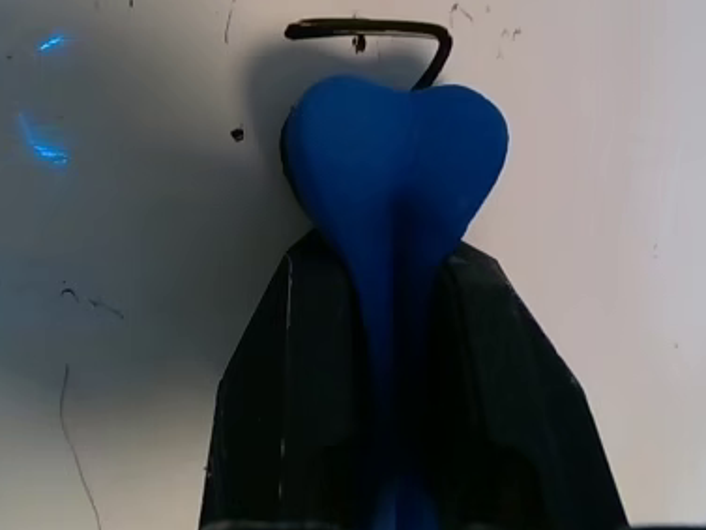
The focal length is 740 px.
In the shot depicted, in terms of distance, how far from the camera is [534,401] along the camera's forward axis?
3.49 inches

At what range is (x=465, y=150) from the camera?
11.5 cm

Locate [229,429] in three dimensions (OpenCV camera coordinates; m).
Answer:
(-0.014, 0.018, 0.084)

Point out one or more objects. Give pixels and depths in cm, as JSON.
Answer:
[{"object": "eraser", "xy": [394, 160], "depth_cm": 11.3}]

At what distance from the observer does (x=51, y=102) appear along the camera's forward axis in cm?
12.2

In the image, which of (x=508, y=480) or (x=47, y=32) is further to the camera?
(x=47, y=32)

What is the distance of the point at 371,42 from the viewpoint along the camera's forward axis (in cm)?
14.0

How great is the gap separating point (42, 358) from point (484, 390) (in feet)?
0.275

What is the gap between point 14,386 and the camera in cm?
13.2

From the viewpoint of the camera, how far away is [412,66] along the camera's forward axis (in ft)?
0.473

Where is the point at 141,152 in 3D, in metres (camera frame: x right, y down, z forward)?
(-0.038, -0.020, 0.130)

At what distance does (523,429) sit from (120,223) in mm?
81

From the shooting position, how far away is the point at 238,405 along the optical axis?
0.087 meters

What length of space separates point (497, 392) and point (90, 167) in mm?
81

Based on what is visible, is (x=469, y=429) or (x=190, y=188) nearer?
(x=469, y=429)

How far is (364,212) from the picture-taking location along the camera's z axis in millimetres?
111

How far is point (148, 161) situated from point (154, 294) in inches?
0.99
